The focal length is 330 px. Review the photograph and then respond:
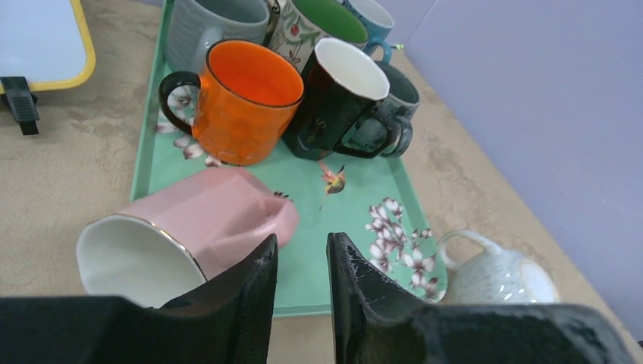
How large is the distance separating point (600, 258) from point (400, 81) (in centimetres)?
47.0

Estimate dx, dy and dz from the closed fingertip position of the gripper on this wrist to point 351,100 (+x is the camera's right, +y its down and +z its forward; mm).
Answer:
(30, -101, 145)

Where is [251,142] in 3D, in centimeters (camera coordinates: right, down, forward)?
(-6.8, -3.8, 29.6)

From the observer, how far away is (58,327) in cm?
3.2

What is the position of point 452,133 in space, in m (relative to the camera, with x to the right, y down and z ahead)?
(0.238, -0.098, 0.615)

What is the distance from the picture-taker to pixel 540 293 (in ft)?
0.968

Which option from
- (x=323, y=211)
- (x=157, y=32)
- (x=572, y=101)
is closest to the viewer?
(x=323, y=211)

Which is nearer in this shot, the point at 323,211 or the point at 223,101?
the point at 223,101

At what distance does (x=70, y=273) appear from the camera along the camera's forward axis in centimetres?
21.1

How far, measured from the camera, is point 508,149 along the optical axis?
0.635 meters

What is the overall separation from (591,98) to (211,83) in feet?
1.938

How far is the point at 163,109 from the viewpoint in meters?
0.260

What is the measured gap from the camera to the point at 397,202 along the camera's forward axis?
40.8 centimetres

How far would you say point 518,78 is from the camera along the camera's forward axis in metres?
0.603

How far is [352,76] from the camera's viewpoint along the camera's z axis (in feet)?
0.993

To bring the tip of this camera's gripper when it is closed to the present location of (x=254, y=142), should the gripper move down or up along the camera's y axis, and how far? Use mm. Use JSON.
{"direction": "up", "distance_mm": 63}

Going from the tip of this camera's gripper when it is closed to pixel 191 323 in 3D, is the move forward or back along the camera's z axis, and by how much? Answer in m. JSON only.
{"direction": "back", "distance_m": 0.099}

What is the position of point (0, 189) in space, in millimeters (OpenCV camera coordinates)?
(-221, 3, 219)

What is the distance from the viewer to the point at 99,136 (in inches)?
10.87

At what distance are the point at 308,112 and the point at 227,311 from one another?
26.5cm

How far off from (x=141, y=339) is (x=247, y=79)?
0.308m

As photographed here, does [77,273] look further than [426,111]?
No

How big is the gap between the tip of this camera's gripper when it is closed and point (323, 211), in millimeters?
193

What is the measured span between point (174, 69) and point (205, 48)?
74 millimetres

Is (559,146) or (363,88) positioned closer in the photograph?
(363,88)

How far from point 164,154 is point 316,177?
0.154 metres

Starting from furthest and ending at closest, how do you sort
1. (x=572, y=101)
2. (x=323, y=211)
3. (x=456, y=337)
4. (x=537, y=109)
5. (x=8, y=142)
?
(x=537, y=109), (x=572, y=101), (x=323, y=211), (x=8, y=142), (x=456, y=337)
